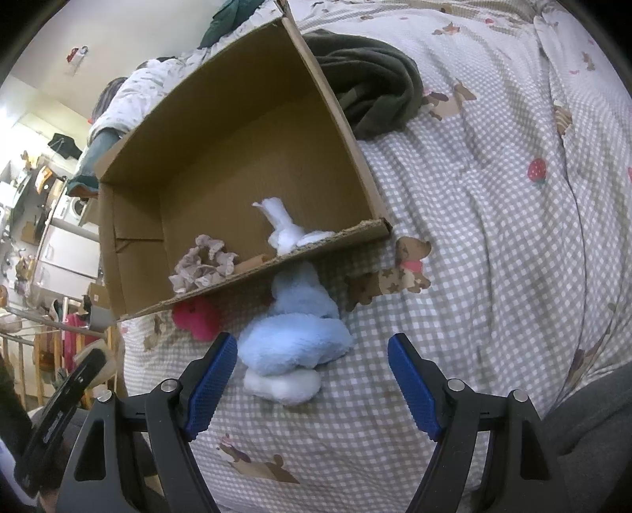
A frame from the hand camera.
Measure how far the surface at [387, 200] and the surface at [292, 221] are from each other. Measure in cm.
8.4
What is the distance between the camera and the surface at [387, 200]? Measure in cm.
18.7
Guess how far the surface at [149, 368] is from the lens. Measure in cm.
27.2
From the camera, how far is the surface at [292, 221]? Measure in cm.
21.2
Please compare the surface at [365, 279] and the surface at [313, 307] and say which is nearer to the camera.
surface at [313, 307]
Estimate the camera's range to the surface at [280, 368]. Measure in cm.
13.3
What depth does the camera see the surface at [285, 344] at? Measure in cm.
13.0
